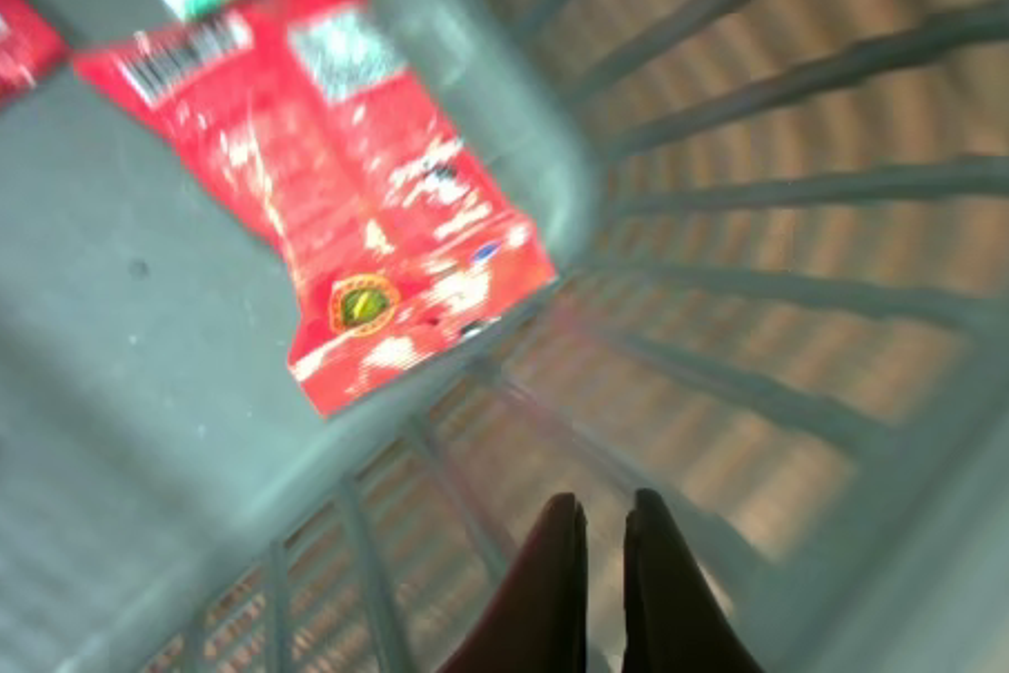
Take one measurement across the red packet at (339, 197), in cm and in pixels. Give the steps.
Physical size ≈ 15.3 cm
Edges: (216, 16), (444, 351)
Size in the image = sqrt((444 - 216)^2 + (351 - 16)^2) = 405 px
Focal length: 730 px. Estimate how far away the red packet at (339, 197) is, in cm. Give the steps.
Depth = focal length * physical size / size in the image = 730 * 15.3 / 405 = 27.6 cm
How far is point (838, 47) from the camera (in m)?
0.192
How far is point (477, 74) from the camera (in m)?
0.325
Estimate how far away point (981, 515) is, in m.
0.126
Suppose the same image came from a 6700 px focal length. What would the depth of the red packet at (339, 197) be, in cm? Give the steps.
Depth = focal length * physical size / size in the image = 6700 * 15.3 / 405 = 253.1 cm
